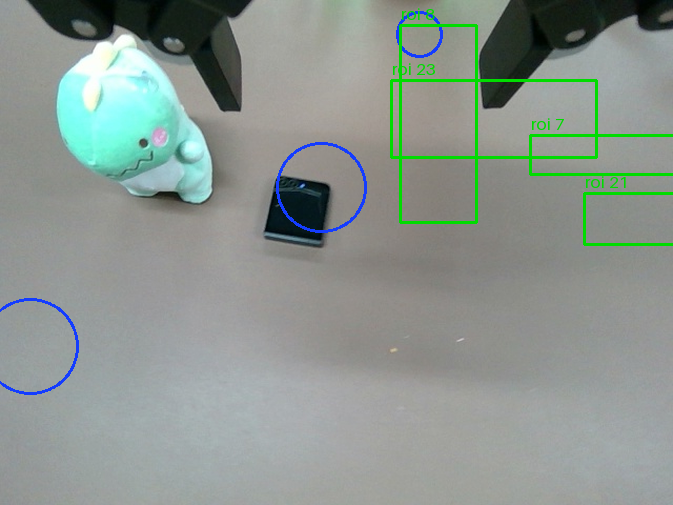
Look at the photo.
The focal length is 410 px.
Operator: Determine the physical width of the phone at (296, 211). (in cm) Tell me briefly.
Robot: From the image, the width of the phone at (296, 211) is estimated at 7.1 cm.
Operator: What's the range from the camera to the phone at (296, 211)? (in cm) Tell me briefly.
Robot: From the lens, the phone at (296, 211) is about 50.5 cm away.
